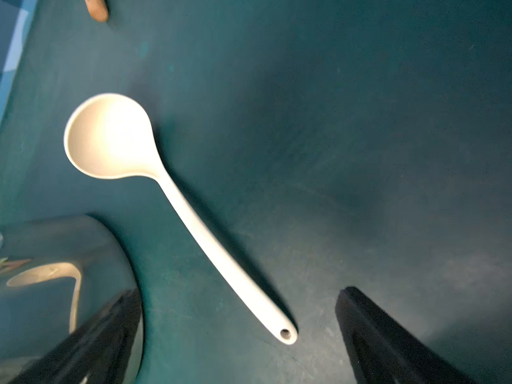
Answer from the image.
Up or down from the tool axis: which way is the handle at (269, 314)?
down
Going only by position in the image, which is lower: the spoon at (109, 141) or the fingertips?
the fingertips
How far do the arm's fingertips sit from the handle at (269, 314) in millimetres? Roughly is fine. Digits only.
91
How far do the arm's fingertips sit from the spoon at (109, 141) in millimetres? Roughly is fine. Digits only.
210
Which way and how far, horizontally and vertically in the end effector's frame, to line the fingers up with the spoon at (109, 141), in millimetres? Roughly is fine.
137 left / 24 up
